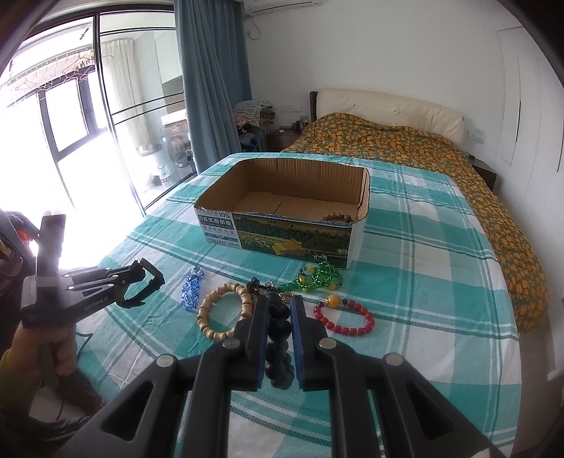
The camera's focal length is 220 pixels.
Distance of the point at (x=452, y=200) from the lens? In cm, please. 44.0 cm
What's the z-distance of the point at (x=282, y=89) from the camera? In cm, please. 209.0 cm
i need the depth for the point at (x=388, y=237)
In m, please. 0.365 m
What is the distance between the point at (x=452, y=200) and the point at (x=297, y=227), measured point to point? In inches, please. 18.8 in
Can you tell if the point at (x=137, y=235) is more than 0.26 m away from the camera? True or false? True
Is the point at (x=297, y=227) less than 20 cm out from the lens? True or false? False
